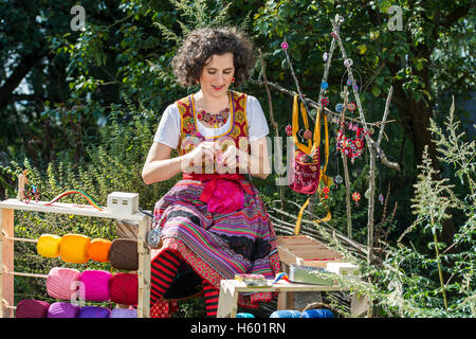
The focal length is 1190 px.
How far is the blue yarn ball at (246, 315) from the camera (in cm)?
424.2
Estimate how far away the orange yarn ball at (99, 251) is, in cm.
457.8
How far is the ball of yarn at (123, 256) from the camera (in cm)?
443.4
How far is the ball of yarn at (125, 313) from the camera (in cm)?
450.0
